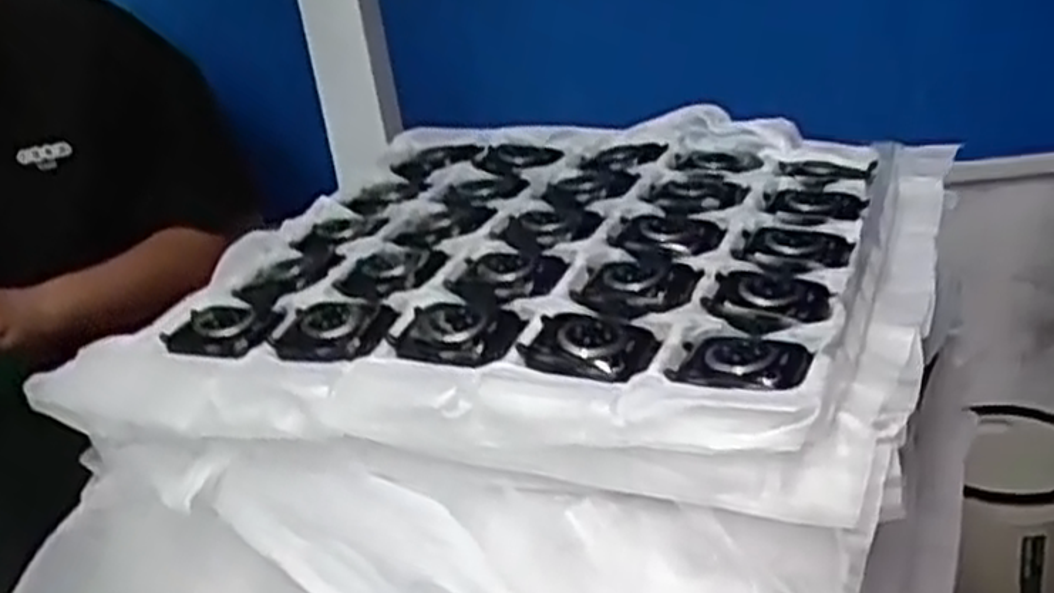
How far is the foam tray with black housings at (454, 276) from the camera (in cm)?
47.2
